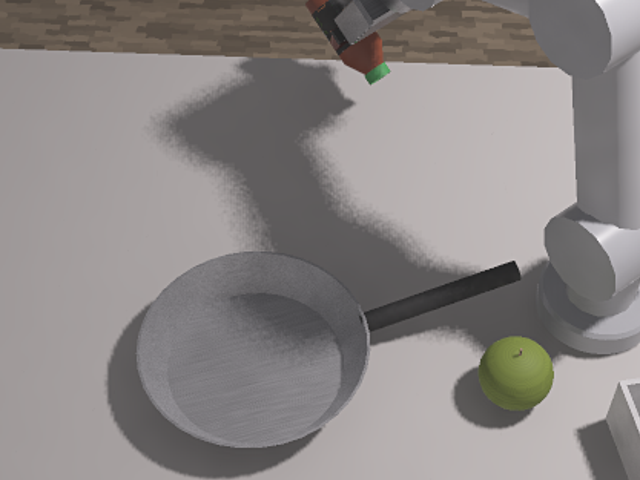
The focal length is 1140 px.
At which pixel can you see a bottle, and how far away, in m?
(355,52), 1.358 m

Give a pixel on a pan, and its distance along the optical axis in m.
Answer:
(269,344), 1.219 m

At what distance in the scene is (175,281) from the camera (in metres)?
1.222

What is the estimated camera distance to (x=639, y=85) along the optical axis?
3.281ft

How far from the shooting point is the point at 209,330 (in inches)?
48.47

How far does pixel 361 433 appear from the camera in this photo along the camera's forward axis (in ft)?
3.793

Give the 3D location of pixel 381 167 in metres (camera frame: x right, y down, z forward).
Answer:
(0.074, -0.087, 1.378)

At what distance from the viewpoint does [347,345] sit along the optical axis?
3.952 feet

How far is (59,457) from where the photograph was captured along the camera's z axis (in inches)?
45.00

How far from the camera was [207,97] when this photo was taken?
145.8 centimetres

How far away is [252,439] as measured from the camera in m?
1.149
